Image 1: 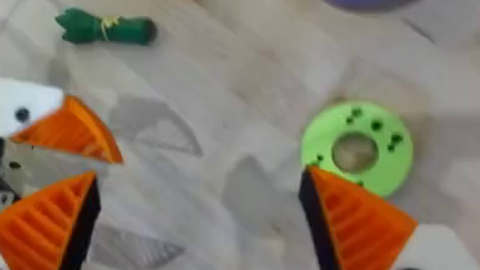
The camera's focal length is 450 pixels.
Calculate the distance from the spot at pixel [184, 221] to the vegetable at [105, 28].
20.7 cm
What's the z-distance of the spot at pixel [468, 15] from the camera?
39.9 cm
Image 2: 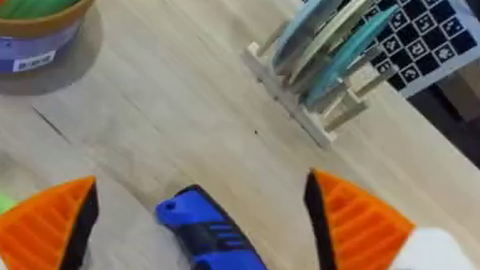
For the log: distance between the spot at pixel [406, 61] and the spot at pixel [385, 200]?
103.7 cm
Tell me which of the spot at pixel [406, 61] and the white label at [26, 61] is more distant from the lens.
the spot at pixel [406, 61]
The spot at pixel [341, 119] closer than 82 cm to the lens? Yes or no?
yes
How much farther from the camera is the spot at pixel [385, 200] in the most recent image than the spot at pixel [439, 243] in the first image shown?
36.3 cm
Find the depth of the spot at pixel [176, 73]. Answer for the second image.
42.8 cm
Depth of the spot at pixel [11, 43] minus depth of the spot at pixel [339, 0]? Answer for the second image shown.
-12.1 cm
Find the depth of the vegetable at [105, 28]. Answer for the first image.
44.0 cm
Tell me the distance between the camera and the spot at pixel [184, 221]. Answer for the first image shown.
44.8 cm
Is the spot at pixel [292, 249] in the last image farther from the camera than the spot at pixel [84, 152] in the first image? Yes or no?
yes
